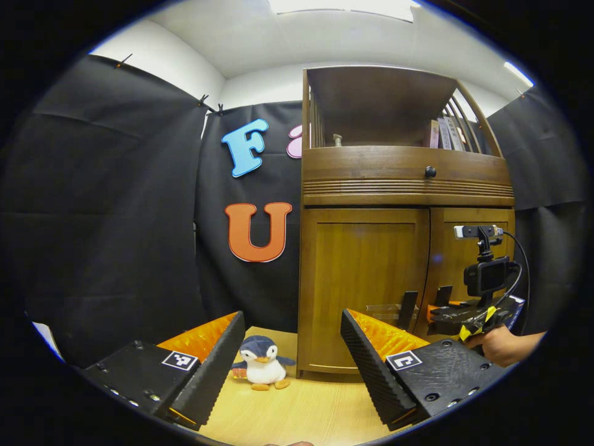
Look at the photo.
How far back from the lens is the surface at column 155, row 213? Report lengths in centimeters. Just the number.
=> 60.6
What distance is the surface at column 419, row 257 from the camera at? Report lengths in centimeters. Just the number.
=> 34.4
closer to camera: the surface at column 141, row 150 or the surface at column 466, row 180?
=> surface at column 466, row 180
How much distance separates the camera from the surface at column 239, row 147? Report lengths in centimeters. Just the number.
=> 87.8
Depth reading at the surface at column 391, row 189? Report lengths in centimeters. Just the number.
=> 36.1
